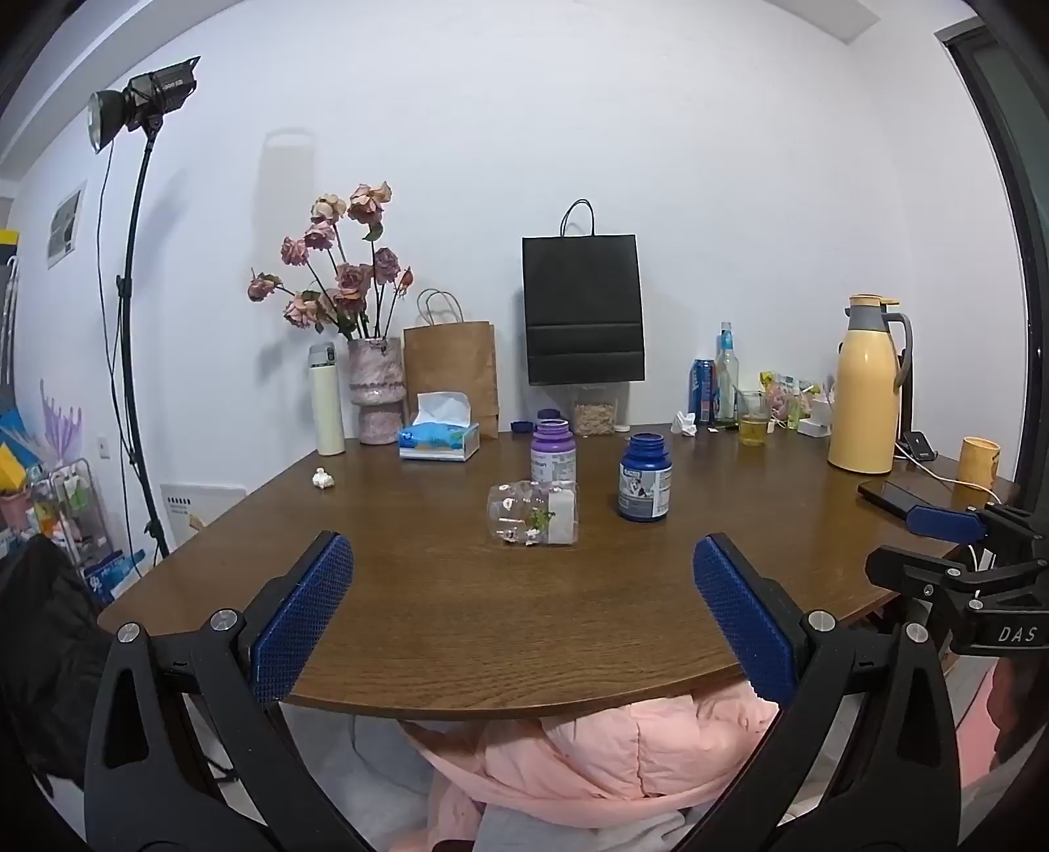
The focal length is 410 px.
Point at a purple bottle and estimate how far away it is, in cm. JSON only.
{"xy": [553, 451], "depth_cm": 52.8}
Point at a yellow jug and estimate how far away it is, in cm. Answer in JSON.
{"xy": [864, 387], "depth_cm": 48.7}
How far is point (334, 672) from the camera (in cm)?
21.4
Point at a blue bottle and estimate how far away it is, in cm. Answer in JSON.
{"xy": [644, 477], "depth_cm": 43.7}
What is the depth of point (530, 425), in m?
0.947
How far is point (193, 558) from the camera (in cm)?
32.6
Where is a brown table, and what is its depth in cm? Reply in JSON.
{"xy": [459, 610], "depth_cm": 29.8}
